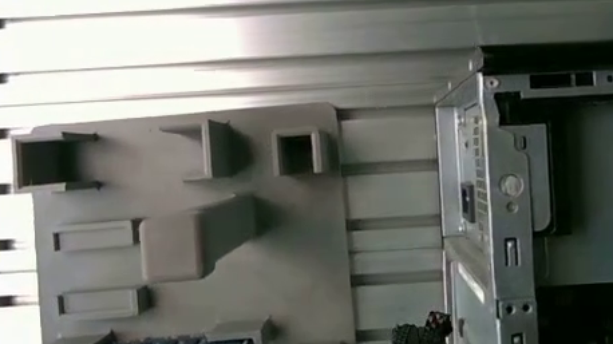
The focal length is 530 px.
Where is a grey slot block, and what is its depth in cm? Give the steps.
Location: (123, 301)
Endpoints: (59, 307), (149, 301)
Size in the image = √((149 - 59)² + (307 - 301)²) = 90 px
Actual size ≈ 6.0 cm
Distance = focal length × actual size / size in the image = 530 × 6.0 / 90 = 35.3 cm
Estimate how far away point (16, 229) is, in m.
0.375
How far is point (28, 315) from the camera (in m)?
0.372
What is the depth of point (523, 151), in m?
0.213
